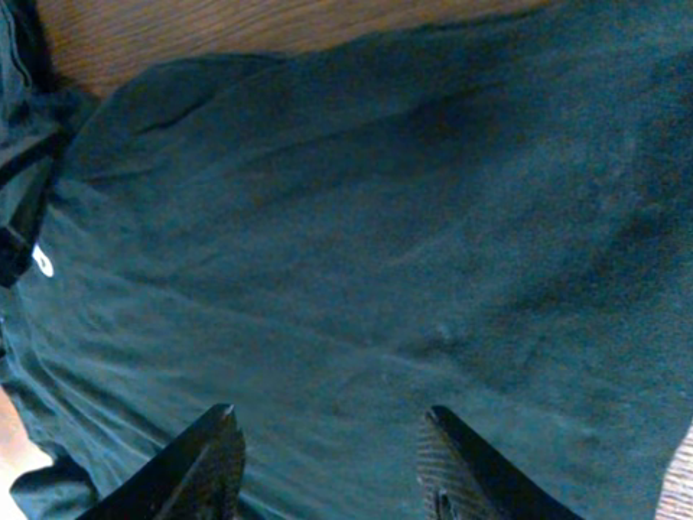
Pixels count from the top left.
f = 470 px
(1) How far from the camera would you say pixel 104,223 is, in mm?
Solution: Approximately 275 millimeters
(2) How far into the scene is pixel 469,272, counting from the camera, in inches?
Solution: Approximately 6.2 inches
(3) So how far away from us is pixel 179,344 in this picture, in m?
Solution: Approximately 0.266 meters
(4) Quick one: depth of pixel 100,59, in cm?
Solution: Approximately 23.5 centimeters
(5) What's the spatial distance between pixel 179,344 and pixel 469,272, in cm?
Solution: Approximately 18.0 centimeters
